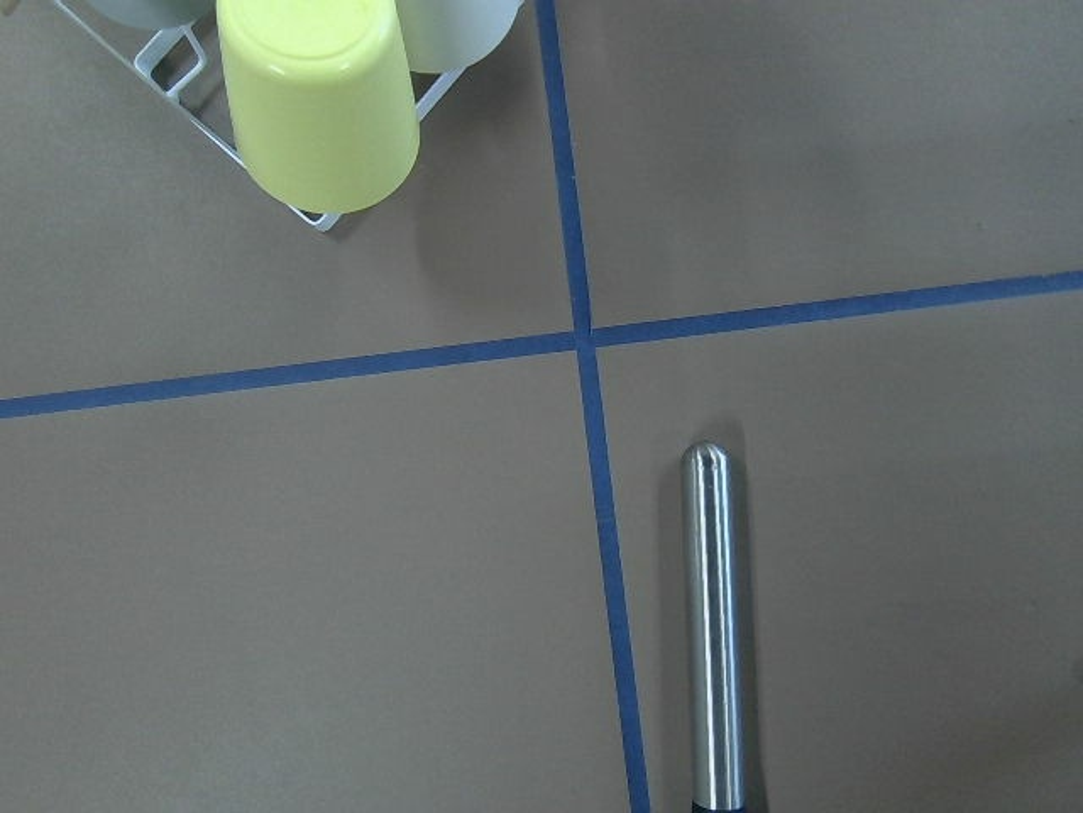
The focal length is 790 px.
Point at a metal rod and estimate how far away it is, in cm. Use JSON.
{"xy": [708, 478], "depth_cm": 38.4}
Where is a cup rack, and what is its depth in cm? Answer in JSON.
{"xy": [163, 43], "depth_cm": 40.8}
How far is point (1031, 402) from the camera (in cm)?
39.5
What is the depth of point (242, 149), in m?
0.307
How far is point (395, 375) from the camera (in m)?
0.408
